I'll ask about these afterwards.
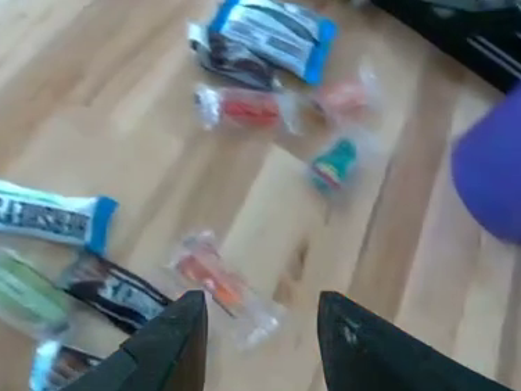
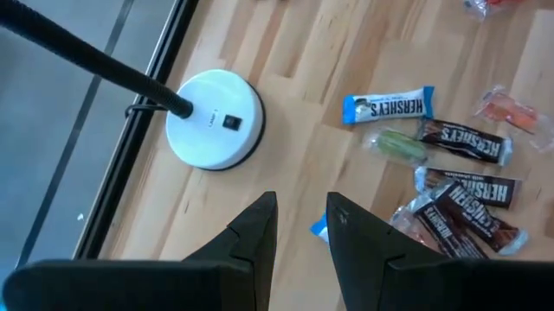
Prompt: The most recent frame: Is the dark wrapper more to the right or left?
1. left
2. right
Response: 2.

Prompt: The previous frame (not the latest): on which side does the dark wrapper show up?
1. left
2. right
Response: 1.

